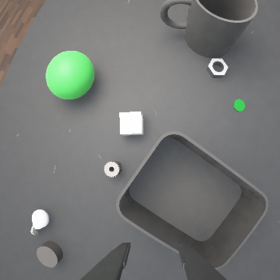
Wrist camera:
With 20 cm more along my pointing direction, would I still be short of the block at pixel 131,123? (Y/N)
N
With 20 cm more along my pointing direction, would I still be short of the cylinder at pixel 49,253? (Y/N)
N
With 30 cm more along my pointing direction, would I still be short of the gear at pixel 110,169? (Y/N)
N
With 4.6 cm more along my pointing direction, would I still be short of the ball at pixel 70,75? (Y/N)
Y
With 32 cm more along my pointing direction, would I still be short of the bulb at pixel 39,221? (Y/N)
N
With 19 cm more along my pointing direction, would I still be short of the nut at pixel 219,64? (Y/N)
N
